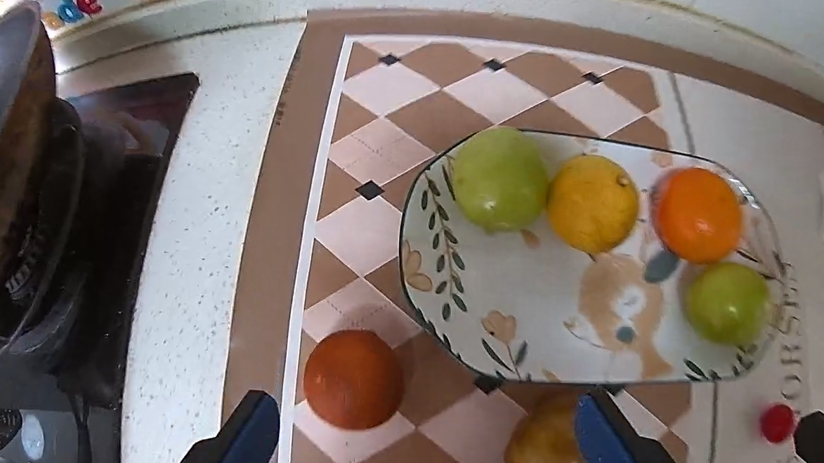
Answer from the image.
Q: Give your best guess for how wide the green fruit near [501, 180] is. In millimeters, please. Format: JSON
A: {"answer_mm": 53}
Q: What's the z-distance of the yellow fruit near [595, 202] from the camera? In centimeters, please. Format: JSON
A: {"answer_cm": 22.2}
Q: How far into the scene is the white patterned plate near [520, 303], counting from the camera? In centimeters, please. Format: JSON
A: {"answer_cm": 25.7}
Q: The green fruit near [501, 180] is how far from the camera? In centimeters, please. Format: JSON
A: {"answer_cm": 22.6}
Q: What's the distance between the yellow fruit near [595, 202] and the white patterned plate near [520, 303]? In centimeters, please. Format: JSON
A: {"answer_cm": 7.6}
